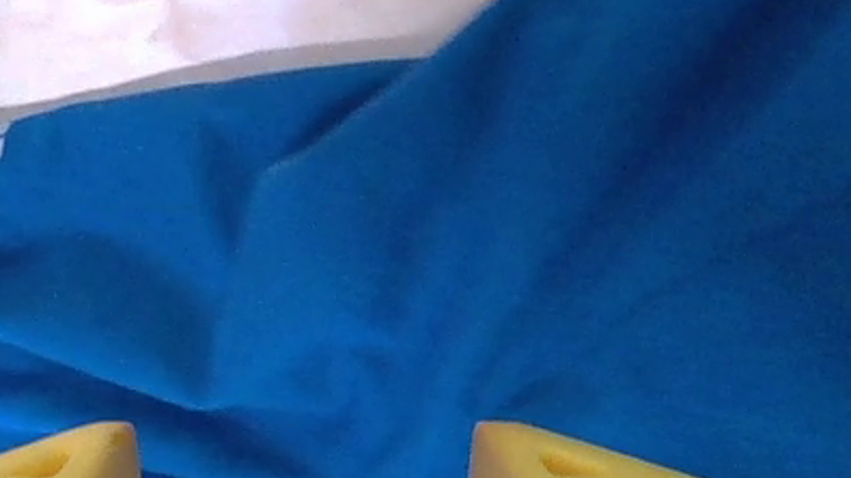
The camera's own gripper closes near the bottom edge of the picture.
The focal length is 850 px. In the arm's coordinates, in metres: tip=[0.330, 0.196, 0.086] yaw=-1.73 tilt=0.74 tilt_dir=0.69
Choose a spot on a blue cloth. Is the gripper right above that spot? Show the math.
Blue cloth: at (666, 220)
Where the gripper would land: (506, 353)
Offset right in the image: about 0.025 m
Offset up in the image: about 0.024 m
Image right, in the arm's axes = (cos(yaw), sin(yaw)) = (cos(-1.73), sin(-1.73)) = (-0.159, -0.987)
Image up, in the arm's axes = (-sin(yaw), cos(yaw)) = (0.987, -0.159)
Move = offset right * image right + offset up * image up = 0.025 * (-0.159, -0.987) + 0.024 * (0.987, -0.159) = (0.020, -0.028) m
Target = tip + move = (0.330, 0.196) + (0.020, -0.028) = (0.350, 0.168) m
Distance to move = sqrt(0.020^2 + (-0.028)^2) = 0.034 m
Lined up (within 0.02 m)? 0.034 >= 0.02, so no
